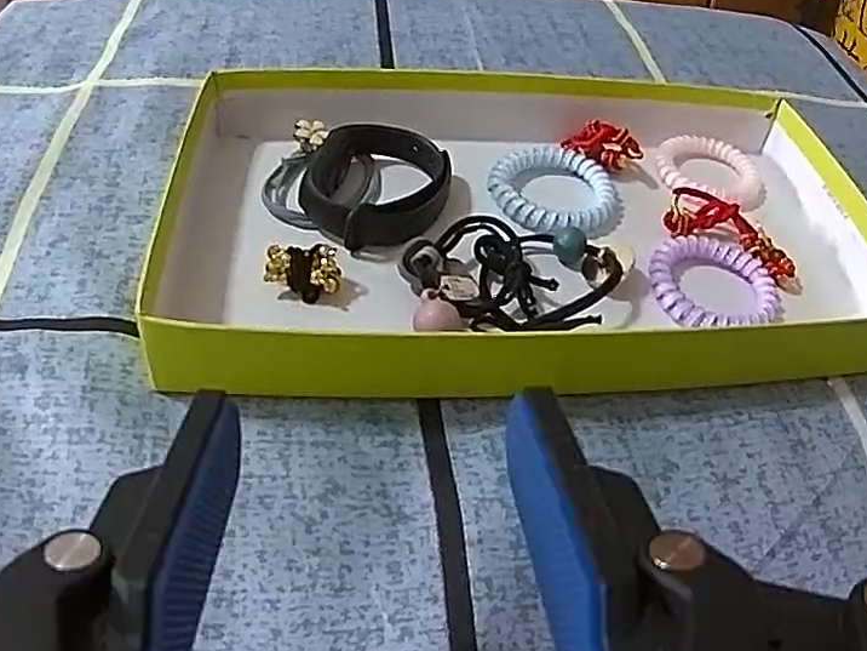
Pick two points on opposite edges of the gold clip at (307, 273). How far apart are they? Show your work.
True span ≈ 2.7 cm
Edge pixels: (263, 273), (342, 273)
Span in the image = 342 - 263 = 79 px
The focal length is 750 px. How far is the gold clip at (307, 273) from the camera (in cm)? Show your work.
Distance from the camera = focal length × true span / span in the image = 750 × 2.7 / 79 = 25.6 cm
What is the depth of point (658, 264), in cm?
26.6
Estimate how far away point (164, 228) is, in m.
0.238
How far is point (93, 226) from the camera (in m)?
0.280
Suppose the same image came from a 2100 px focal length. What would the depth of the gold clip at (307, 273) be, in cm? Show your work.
Distance from the camera = focal length × true span / span in the image = 2100 × 2.7 / 79 = 71.8 cm
